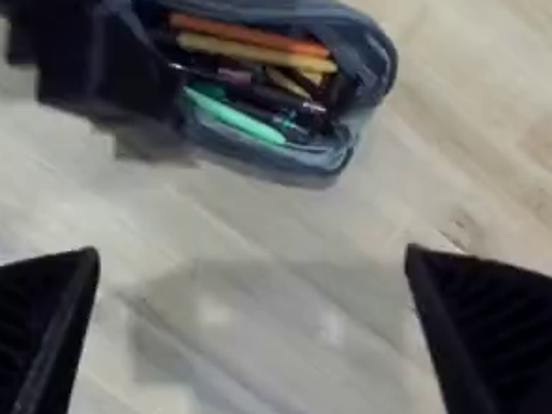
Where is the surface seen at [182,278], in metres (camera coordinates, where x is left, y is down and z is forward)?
(0.068, 0.051, 0.492)

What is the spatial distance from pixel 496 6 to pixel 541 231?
0.178 meters

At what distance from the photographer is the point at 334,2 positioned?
430 mm

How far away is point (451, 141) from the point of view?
0.531 meters

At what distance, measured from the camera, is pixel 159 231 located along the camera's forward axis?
49.0 centimetres

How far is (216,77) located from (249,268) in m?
0.140

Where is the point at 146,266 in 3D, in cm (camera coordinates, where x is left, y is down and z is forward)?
(9.3, 4.3, 48.7)

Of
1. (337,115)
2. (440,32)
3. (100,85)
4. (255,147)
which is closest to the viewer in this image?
(100,85)

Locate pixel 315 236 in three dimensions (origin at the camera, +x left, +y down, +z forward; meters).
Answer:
(-0.029, 0.022, 0.510)

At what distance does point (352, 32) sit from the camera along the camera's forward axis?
0.447 metres

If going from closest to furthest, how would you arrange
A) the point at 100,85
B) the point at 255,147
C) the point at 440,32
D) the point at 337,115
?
the point at 100,85 < the point at 255,147 < the point at 337,115 < the point at 440,32

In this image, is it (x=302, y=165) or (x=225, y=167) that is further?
(x=225, y=167)

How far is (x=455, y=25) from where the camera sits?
0.536m

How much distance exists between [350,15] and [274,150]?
9.8 centimetres

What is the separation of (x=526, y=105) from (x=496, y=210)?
86mm

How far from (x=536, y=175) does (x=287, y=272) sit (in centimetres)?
21.0

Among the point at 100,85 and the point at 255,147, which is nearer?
the point at 100,85

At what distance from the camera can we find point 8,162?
473mm

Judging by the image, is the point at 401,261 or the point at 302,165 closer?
the point at 302,165

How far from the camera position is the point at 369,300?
51.5 cm

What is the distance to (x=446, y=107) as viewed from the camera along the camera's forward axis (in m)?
0.532

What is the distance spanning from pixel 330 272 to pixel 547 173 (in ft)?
0.622

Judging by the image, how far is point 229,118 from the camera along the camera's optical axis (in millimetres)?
457
